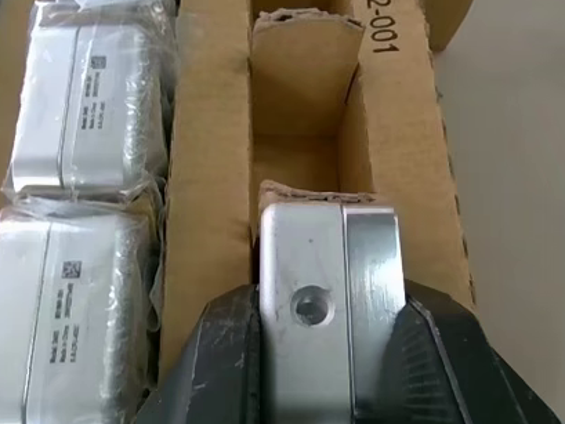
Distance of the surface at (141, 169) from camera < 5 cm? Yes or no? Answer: No
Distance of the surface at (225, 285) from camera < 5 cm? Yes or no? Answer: No
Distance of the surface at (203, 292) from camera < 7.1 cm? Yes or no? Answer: No
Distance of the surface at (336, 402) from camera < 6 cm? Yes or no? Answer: No
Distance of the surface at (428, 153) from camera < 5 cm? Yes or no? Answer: No
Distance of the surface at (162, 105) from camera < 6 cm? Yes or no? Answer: No
